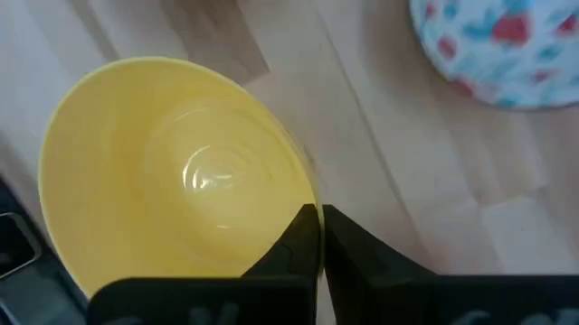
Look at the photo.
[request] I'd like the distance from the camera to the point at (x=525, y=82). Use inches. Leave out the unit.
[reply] 5.7
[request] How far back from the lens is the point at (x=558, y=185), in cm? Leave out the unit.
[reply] 19.0
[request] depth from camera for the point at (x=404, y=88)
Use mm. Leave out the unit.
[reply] 187
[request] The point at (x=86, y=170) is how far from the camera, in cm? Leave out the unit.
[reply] 13.3
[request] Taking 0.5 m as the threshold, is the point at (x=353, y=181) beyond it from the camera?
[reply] no
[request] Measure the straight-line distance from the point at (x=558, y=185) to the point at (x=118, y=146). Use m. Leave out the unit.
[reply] 0.263
